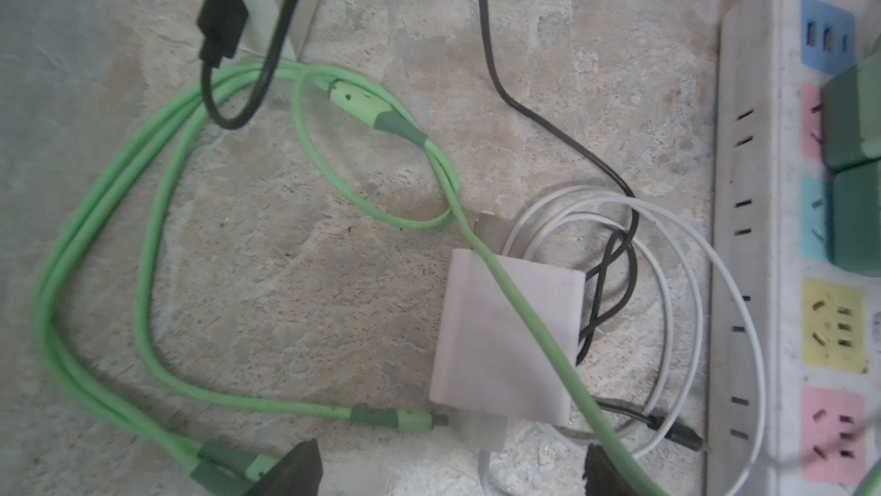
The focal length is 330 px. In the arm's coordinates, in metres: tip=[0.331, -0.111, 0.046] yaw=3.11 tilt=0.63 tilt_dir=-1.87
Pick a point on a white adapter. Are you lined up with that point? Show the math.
White adapter: pixel (495, 376)
Spot straight below the gripper: (433, 424)
Gap right in the picture ≈ 0.017 m
Gap up in the picture ≈ 0.020 m
Picture right, in the arm's axes = (cos(yaw), sin(yaw)) = (cos(3.11), sin(3.11)) = (-1.000, 0.032)
Picture up, in the arm's axes = (-sin(yaw), cos(yaw)) = (-0.032, -1.000)
Move = gap right * picture right + gap up * picture up = 0.017 * (-1.000, 0.032) + 0.020 * (-0.032, -1.000) = (-0.018, -0.019) m
New position = tip + move = (0.331, -0.111) + (-0.018, -0.019) = (0.313, -0.130) m
Distance to move = sqrt((-0.018)^2 + (-0.019)^2) = 0.026 m
Lined up (within 0.02 m)? 0.026 >= 0.02, so no
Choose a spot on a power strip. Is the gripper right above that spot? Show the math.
Power strip: pixel (833, 319)
Spot straight below the gripper: (433, 424)
Gap right in the picture ≈ 0.170 m
Gap up in the picture ≈ 0.036 m
Picture right, in the arm's axes = (cos(yaw), sin(yaw)) = (cos(3.11), sin(3.11)) = (-1.000, 0.032)
Picture up, in the arm's axes = (-sin(yaw), cos(yaw)) = (-0.032, -1.000)
Move = gap right * picture right + gap up * picture up = 0.170 * (-1.000, 0.032) + 0.036 * (-0.032, -1.000) = (-0.171, -0.031) m
New position = tip + move = (0.331, -0.111) + (-0.171, -0.031) = (0.160, -0.142) m
Distance to move = sqrt((-0.171)^2 + (-0.031)^2) = 0.174 m
Lined up (within 0.02 m)? 0.174 >= 0.02, so no
